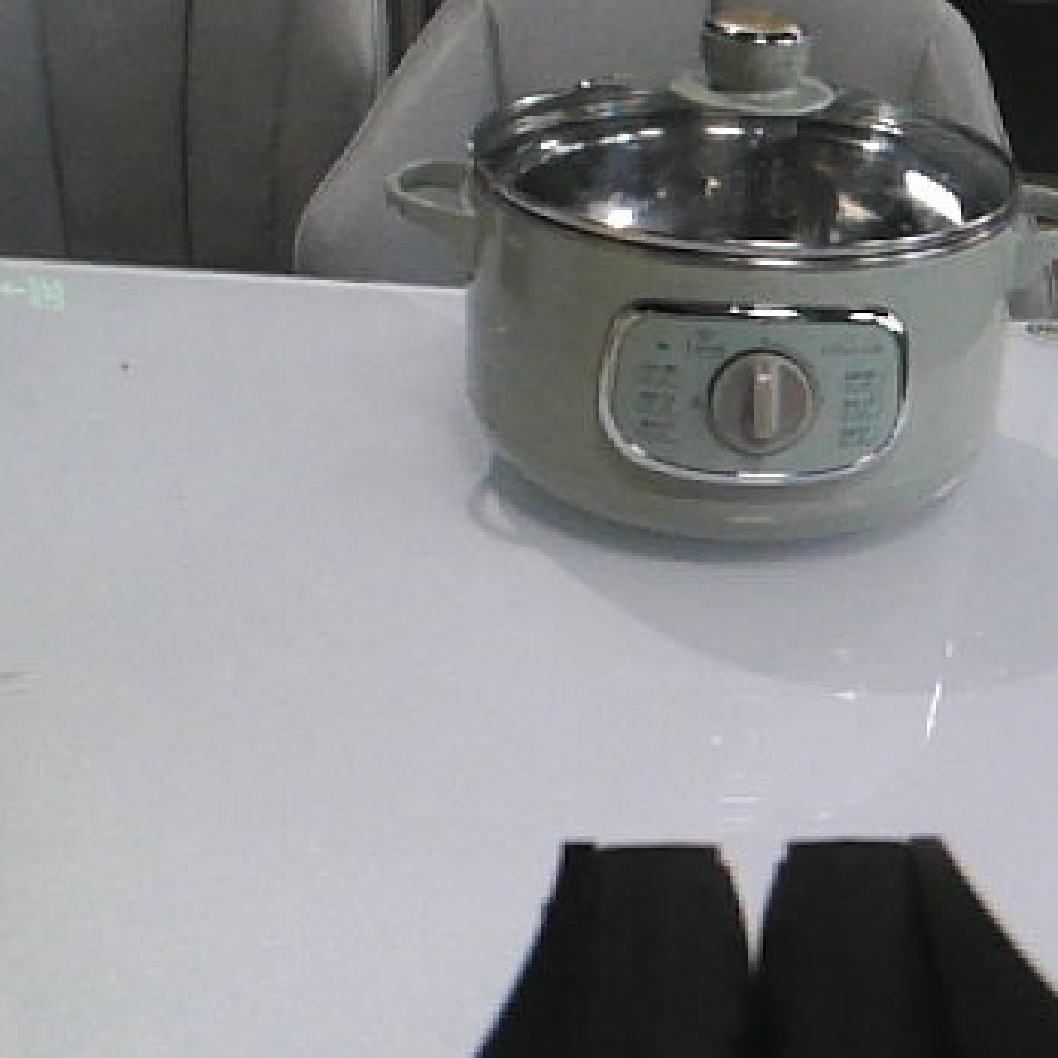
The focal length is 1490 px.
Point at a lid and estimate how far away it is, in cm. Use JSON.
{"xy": [743, 159], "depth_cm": 61.2}
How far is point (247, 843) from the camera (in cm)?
47.0
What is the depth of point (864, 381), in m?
0.582
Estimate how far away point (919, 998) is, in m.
0.097
